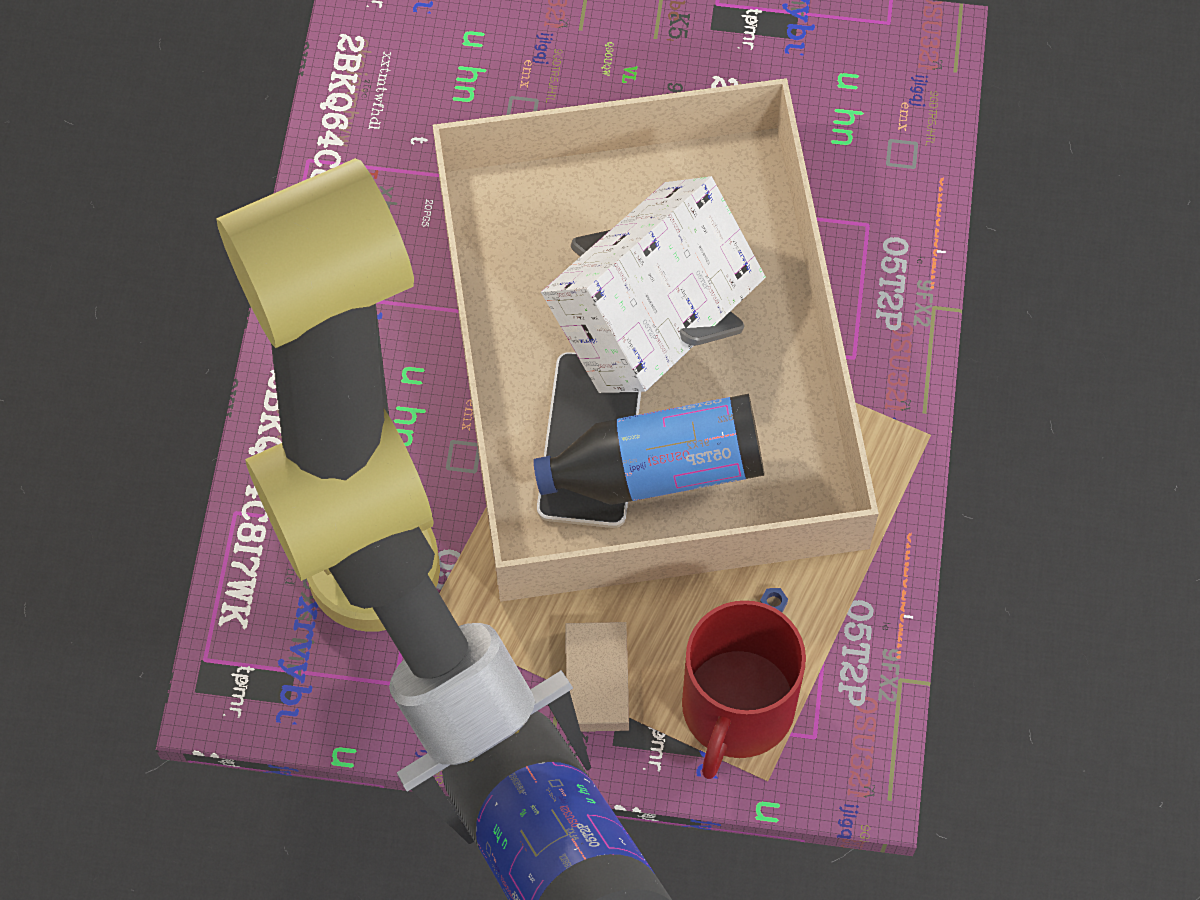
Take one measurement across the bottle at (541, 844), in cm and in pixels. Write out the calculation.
Physical span ~ 8.6 cm
Edges: (495, 876), (605, 802)
Span in the image = sqrt((605 - 495)**2 + (876 - 802)**2) = 133 px
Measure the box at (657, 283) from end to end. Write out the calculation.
Physical span ~ 17.3 cm
Edges: (577, 355), (733, 217)
Span in the image = sqrt((733 - 577)**2 + (355 - 217)**2) = 208 px
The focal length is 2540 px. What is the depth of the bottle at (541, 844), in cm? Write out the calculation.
Depth = focal length * physical span / span in the image = 2540 * 8.6 / 133 = 164.2 cm
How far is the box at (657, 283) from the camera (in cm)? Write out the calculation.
Depth = focal length * physical span / span in the image = 2540 * 17.3 / 208 = 211.3 cm
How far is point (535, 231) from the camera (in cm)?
215.6
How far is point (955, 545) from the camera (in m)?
2.708
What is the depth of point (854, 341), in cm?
211.8
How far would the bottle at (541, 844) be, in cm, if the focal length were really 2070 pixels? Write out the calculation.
Depth = focal length * physical span / span in the image = 2070 * 8.6 / 133 = 133.8 cm
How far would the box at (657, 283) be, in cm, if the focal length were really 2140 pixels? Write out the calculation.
Depth = focal length * physical span / span in the image = 2140 * 17.3 / 208 = 178.0 cm
